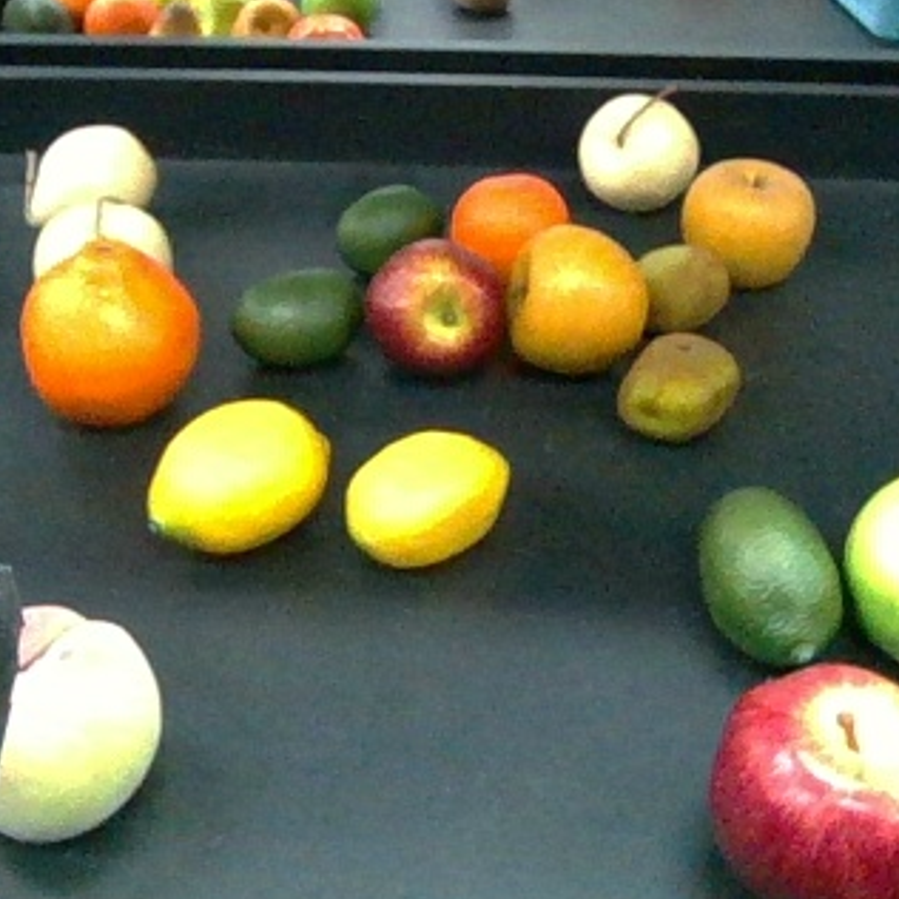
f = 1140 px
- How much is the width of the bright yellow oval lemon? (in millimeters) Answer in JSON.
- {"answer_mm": 89}
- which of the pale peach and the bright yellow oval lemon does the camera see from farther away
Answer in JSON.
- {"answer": "bright yellow oval lemon"}
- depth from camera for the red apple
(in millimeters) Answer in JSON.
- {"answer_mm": 349}
